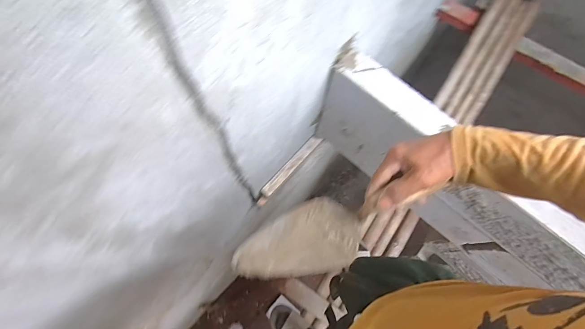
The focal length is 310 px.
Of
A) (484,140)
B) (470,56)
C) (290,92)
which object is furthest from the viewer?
(470,56)

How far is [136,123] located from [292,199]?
1327 millimetres

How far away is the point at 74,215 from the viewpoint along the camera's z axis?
35.9 cm

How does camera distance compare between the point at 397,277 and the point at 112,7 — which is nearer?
the point at 112,7

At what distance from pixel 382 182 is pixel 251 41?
9.70 inches

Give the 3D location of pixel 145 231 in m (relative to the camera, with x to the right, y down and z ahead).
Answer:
(-0.257, 0.118, 0.540)

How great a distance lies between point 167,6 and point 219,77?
137 mm

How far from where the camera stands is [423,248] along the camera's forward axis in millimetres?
1375

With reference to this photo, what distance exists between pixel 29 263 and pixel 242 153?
0.389 meters

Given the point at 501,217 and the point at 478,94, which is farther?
the point at 478,94

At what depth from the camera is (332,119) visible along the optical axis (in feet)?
3.099

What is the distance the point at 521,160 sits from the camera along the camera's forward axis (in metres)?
0.315

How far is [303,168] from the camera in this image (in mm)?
1587

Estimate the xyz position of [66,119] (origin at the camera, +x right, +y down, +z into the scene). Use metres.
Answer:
(-0.193, -0.038, 0.264)

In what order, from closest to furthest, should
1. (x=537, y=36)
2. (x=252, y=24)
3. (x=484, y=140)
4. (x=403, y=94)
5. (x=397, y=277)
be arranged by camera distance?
(x=484, y=140) → (x=252, y=24) → (x=397, y=277) → (x=403, y=94) → (x=537, y=36)

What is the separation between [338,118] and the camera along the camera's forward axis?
3.012 feet

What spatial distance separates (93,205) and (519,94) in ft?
7.566

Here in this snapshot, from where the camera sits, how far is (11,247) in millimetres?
312

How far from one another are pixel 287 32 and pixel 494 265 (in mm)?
915

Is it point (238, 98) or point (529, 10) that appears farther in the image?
point (529, 10)

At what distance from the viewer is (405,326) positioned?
1.038 ft

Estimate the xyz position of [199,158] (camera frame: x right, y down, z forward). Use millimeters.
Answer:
(-155, -11, 515)

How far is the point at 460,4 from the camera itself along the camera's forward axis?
1585mm
